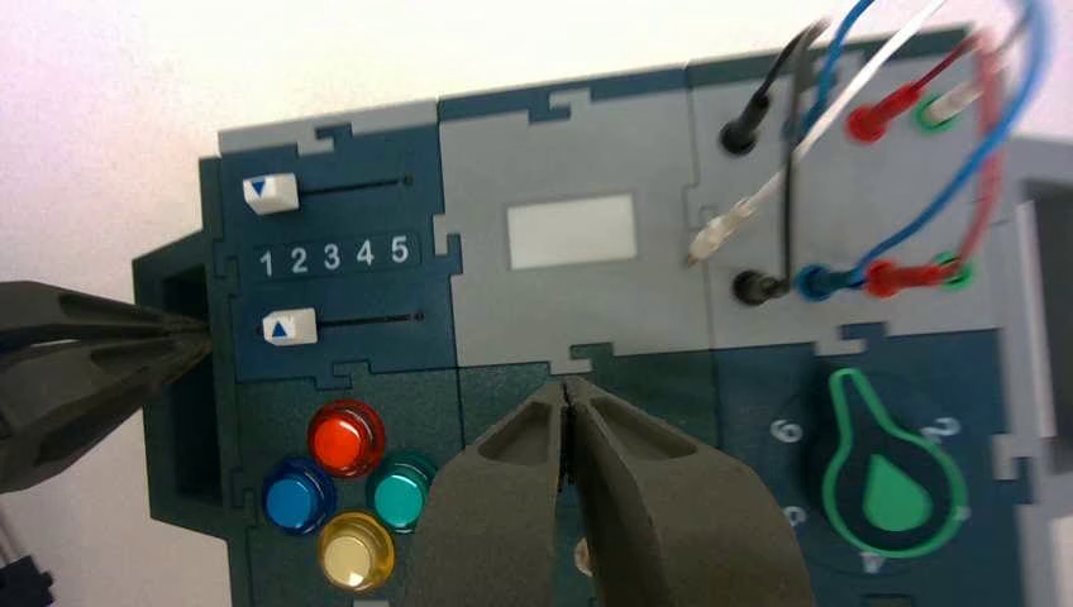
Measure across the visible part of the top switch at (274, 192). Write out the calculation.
Real size ≈ 2.0 cm
Edges: (245, 197), (296, 190)
Size in pixels = √((296 − 245)² + (197 − 190)²) = 51 px
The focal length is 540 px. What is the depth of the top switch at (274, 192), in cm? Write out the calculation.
Depth = focal length × real size ÷ size in pixels = 540 × 2.0 ÷ 51 = 21.2 cm
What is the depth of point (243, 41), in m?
0.34
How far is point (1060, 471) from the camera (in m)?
0.20
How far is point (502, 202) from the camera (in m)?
0.22
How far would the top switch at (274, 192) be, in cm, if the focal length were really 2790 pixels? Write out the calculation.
Depth = focal length × real size ÷ size in pixels = 2790 × 2.0 ÷ 51 = 109.4 cm
